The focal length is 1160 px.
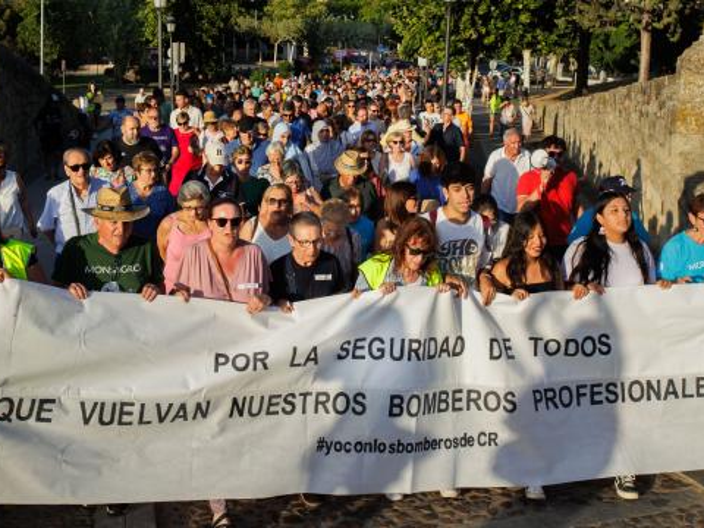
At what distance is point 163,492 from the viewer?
5.87m

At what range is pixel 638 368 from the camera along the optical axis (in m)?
6.44

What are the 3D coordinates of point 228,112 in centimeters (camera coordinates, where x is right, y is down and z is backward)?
(-214, -263, -2015)

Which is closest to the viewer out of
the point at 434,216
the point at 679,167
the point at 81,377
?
the point at 81,377

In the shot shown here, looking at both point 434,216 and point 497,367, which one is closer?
point 497,367

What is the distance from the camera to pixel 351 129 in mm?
18256

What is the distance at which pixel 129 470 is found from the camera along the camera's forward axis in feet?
19.1

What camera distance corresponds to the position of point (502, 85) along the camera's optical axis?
203ft

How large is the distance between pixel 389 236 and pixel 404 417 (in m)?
1.55

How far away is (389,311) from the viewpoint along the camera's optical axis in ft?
20.1

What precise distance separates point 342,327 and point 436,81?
63.1 m

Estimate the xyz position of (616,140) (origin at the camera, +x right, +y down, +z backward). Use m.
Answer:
(4.01, -1.88, -17.52)

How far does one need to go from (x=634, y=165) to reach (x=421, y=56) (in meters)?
27.9

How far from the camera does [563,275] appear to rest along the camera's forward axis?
276 inches

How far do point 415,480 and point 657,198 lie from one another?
27.3ft

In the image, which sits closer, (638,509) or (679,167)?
(638,509)

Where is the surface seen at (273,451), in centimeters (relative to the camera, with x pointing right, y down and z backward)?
(-40, 96, -599)

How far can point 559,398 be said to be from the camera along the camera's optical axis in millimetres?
6318

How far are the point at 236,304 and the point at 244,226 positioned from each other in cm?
196

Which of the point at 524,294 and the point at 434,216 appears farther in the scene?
the point at 434,216

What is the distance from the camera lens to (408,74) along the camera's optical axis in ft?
224

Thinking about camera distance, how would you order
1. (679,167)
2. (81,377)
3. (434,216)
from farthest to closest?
(679,167) → (434,216) → (81,377)

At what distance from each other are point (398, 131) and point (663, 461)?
795cm
